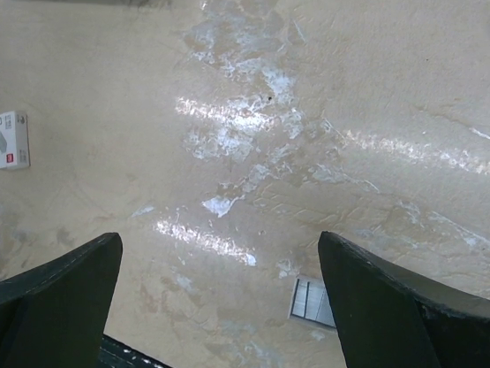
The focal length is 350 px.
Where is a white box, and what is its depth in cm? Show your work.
Location: (9, 125)
Opposite edges: (9, 112), (12, 169)
Size in the image = √((12 − 9)² + (169 − 112)²) = 57 px
Physical size ≈ 5.6 cm
Depth = focal length × physical size ÷ size in the image = 350 × 5.6 ÷ 57 = 34.4 cm
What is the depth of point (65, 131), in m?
0.33
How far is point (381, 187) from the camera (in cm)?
22.7
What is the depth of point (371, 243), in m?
0.23
